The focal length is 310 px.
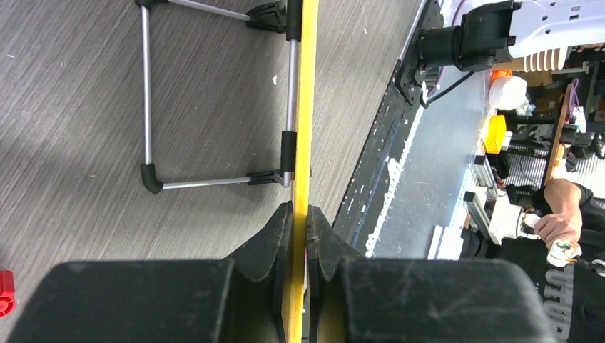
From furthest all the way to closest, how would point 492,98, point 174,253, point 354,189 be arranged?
point 492,98 → point 354,189 → point 174,253

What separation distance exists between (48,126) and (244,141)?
0.515 feet

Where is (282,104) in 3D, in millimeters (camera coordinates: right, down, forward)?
(-22, -76, 342)

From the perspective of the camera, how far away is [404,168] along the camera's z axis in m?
0.573

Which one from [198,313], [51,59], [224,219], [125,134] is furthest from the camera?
[224,219]

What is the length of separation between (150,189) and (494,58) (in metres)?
0.491

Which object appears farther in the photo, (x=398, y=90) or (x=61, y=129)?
(x=398, y=90)

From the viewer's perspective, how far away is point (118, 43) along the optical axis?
22.4 cm

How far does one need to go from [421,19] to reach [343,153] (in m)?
0.299

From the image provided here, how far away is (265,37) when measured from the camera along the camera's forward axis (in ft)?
1.029

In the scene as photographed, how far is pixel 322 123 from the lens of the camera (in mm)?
396

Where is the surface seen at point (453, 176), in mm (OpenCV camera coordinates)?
(381, 8, 773)

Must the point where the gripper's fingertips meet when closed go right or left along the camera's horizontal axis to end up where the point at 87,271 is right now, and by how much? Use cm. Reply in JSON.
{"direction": "left", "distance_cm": 2.2}

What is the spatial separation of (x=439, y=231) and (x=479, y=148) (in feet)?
1.092

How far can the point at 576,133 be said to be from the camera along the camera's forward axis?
7.959 ft

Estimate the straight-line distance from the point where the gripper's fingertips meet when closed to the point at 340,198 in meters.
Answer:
0.304

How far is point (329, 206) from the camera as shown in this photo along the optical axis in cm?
42.9

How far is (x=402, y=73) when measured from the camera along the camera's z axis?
50.6 centimetres

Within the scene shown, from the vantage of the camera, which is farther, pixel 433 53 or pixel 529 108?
pixel 529 108

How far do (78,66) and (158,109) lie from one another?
5.9 cm

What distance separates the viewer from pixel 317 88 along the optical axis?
38.2cm

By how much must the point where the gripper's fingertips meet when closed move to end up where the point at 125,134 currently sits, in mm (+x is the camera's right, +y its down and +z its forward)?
(-133, -48, 86)

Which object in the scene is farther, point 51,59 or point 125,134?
point 125,134

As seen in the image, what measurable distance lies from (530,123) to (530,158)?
1.510 feet

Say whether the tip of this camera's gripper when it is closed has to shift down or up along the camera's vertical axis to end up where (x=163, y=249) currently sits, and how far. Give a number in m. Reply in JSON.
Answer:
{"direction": "down", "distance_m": 0.049}

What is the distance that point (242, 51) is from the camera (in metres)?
0.298

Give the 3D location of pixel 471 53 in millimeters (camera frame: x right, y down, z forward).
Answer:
(256, -181, 463)
